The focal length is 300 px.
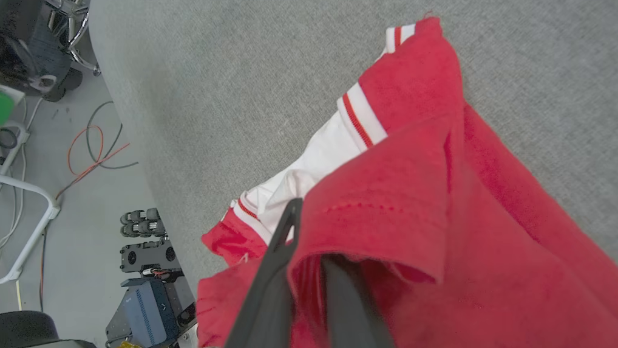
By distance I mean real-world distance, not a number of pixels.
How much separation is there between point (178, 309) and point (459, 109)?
1.825 feet

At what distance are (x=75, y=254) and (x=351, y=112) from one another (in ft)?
4.385

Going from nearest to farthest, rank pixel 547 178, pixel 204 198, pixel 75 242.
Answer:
1. pixel 547 178
2. pixel 204 198
3. pixel 75 242

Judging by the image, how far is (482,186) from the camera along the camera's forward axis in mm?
138

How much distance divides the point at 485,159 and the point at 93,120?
137.0cm

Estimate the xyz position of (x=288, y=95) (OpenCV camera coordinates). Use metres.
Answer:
(-0.014, -0.053, 0.201)

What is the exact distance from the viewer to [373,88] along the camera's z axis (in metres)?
0.152

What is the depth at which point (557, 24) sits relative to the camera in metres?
0.139

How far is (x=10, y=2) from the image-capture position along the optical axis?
13.4cm

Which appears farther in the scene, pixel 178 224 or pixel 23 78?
pixel 178 224

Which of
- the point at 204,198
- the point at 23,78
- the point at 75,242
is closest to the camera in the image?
the point at 23,78

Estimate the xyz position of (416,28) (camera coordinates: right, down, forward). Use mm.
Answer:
(56, -76, 157)

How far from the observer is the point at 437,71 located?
0.477ft

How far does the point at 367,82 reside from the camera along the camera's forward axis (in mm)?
153

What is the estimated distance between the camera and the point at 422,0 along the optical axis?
168 millimetres

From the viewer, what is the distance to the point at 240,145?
0.219 m

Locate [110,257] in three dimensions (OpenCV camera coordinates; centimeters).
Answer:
(-68.7, 28.9, 98.8)

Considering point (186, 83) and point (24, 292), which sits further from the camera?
point (24, 292)

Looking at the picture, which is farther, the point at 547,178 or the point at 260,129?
the point at 260,129

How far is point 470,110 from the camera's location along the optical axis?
0.483ft

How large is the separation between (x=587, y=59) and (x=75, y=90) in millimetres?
1590

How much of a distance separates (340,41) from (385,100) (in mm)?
62

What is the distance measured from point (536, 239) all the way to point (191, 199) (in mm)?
229
